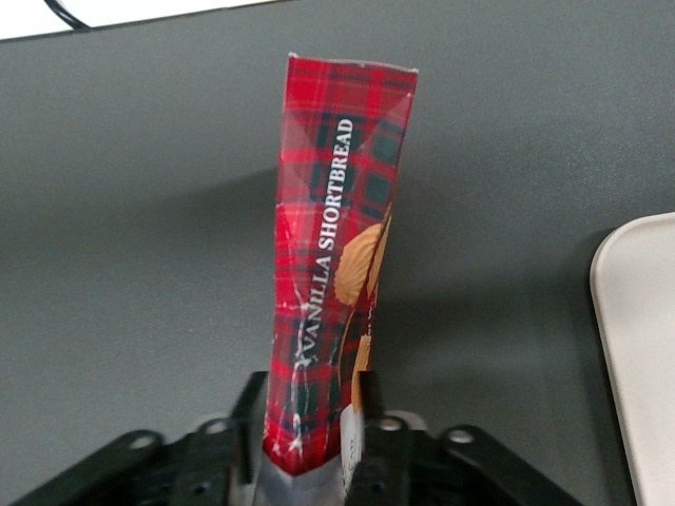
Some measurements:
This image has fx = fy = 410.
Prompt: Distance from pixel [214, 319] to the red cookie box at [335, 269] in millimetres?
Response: 121

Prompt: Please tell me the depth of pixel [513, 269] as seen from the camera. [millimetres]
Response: 223

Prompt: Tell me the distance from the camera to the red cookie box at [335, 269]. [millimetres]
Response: 119

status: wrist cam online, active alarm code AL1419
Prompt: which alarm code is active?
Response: AL1419

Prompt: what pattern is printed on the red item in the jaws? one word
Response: tartan

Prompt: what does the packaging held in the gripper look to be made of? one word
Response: cardboard

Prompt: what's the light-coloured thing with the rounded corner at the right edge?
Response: possibly a tray or lid

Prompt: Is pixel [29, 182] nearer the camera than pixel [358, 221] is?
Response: No

